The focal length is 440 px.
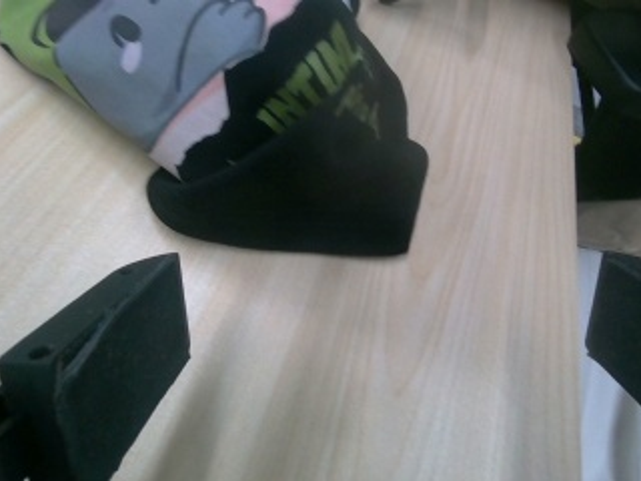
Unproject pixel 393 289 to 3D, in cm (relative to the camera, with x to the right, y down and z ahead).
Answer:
(2.7, 1.8, 16.0)

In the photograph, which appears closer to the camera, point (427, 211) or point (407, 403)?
point (407, 403)

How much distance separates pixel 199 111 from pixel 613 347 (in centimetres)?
11.9

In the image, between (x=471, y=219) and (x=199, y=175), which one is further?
(x=471, y=219)

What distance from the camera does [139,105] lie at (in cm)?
13.5

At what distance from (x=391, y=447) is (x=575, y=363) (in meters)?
0.09

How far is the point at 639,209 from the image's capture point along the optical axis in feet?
1.02

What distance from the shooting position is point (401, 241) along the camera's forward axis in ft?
0.54

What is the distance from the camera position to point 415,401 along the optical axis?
0.14 m

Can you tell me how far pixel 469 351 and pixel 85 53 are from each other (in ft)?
0.53

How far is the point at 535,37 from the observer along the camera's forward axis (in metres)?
0.28

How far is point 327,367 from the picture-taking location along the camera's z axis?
14.0 centimetres

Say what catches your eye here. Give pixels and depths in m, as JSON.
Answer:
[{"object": "cloth", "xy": [289, 151], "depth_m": 0.117}]

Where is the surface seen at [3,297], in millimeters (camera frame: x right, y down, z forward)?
(-90, 16, 128)

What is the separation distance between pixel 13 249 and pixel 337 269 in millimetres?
102

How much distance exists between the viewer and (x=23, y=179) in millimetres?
147

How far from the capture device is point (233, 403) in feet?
0.42

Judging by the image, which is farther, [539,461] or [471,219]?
[471,219]
